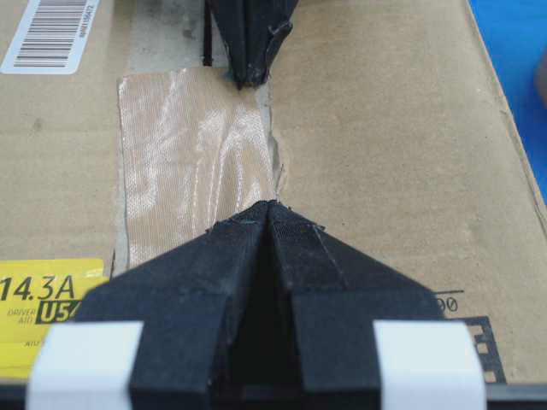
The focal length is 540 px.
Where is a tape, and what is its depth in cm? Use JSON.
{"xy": [193, 157], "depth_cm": 15.3}
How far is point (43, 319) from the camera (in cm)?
13.5
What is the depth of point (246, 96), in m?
0.16
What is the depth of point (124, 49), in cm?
17.4
